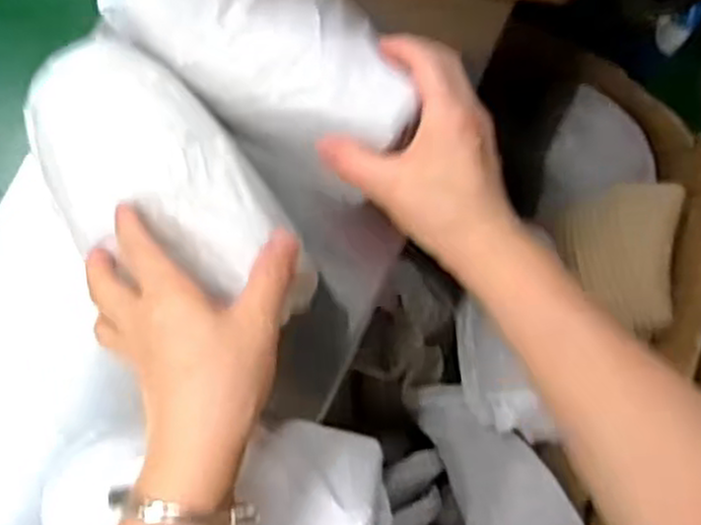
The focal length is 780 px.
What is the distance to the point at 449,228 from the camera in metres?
0.409

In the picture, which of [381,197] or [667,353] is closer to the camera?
[381,197]

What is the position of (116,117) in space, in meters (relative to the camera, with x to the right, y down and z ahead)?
(-0.131, -0.081, 0.436)

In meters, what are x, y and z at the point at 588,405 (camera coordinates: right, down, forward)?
(0.109, 0.066, 0.362)

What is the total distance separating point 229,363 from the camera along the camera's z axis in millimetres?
348

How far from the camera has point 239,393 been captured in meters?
0.346

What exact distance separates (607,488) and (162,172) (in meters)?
0.278

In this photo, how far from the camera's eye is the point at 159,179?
42.8 centimetres

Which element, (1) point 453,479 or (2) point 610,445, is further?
(1) point 453,479

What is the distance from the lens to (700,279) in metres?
0.822

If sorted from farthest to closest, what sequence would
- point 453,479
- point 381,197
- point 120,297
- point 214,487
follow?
point 453,479 → point 381,197 → point 120,297 → point 214,487

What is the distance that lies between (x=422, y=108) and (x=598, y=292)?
1.405 ft

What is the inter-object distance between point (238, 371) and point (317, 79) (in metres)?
0.179

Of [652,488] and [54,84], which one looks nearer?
[652,488]

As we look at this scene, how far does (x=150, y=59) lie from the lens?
0.457m

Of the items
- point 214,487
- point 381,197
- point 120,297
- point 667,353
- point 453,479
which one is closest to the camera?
point 214,487

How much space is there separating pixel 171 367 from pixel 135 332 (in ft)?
0.127

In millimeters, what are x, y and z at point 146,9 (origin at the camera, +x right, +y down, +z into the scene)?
(-120, -148, 460)

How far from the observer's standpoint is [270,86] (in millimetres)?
446

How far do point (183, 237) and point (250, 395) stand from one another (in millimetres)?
108

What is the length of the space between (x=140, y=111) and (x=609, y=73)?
55.4 cm

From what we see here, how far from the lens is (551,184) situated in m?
0.857

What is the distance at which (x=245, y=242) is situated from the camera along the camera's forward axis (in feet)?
1.355
